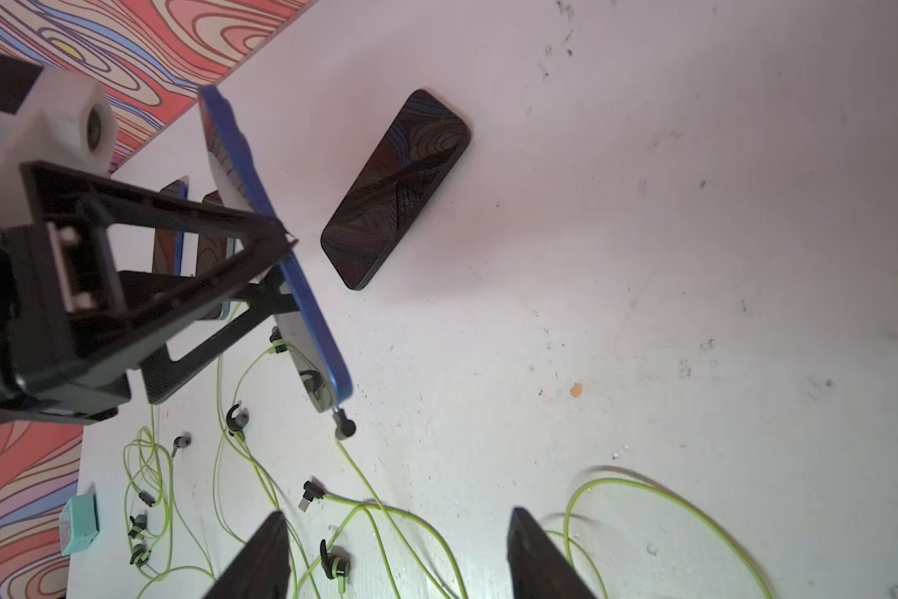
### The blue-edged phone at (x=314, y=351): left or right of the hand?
left

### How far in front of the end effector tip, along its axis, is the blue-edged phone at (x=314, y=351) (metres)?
Something like 0.083 metres.

